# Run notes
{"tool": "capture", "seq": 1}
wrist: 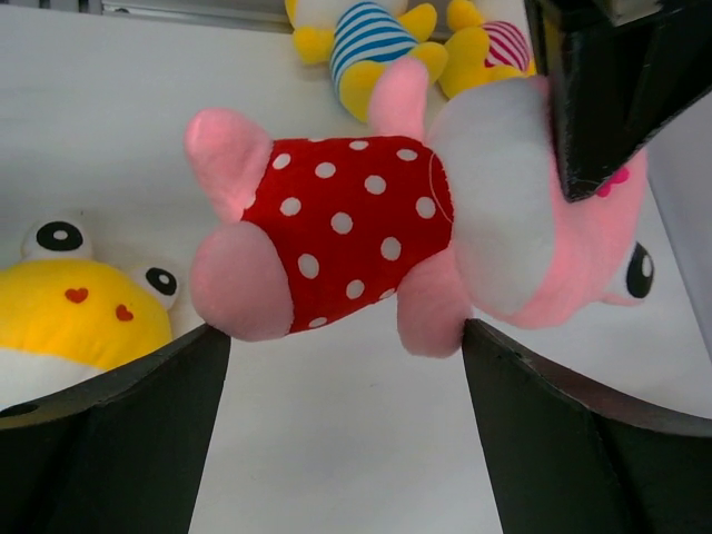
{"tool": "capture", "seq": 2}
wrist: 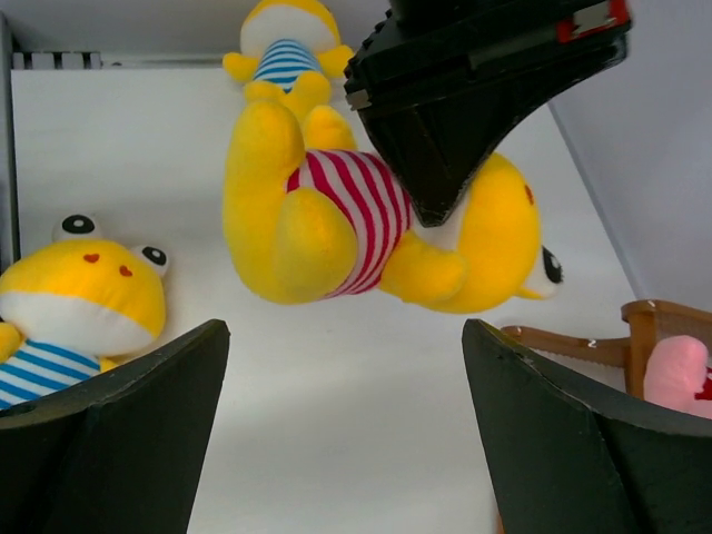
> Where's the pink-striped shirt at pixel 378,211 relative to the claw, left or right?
right
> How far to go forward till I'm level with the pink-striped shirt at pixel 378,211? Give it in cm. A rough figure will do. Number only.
7
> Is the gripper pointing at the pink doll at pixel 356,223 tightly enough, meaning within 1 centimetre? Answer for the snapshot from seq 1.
no
